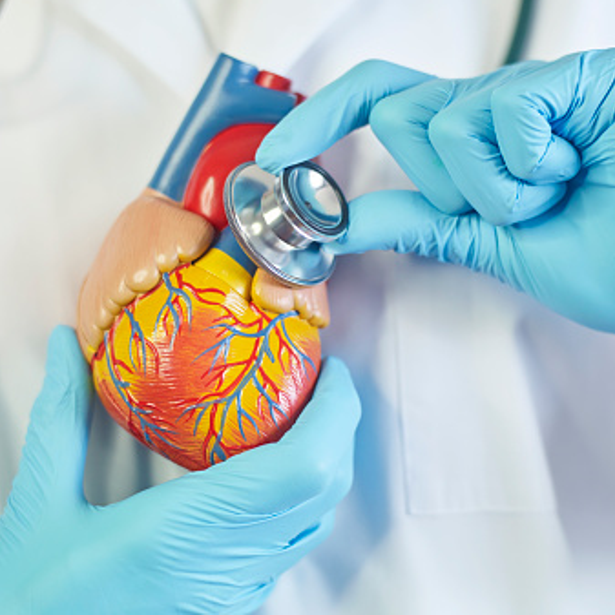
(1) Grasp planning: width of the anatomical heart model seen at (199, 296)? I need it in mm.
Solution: Close to 80 mm.
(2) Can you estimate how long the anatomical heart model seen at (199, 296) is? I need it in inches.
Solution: 5.3 in end to end.
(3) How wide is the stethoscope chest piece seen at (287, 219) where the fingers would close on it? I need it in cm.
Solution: It's about 4.3 cm across.
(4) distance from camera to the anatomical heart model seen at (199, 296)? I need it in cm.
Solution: Depth: 37.5 cm.
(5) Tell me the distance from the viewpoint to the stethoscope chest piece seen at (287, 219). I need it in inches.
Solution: 14.2 in, roughly.
